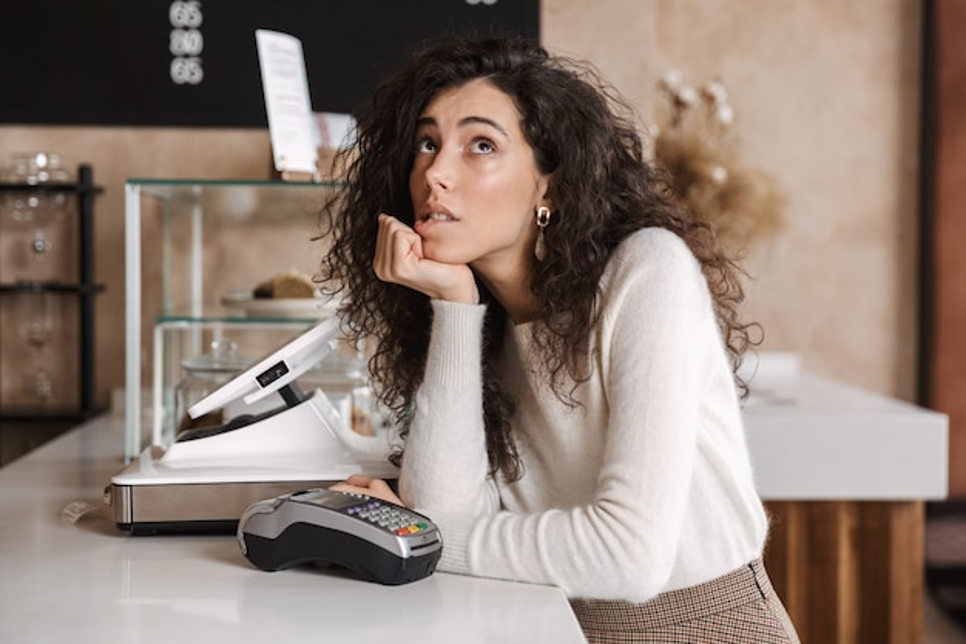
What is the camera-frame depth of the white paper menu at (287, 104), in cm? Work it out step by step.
Edge pixels: (277, 31), (300, 180)
Physical size across the view ≈ 24.5 cm
Size in the image = √((300 - 277)² + (180 - 31)²) = 151 px
Focal length ≈ 1310 px
Distance from the camera = focal length · physical size / size in the image = 1310 · 24.5 / 151 = 212.5 cm
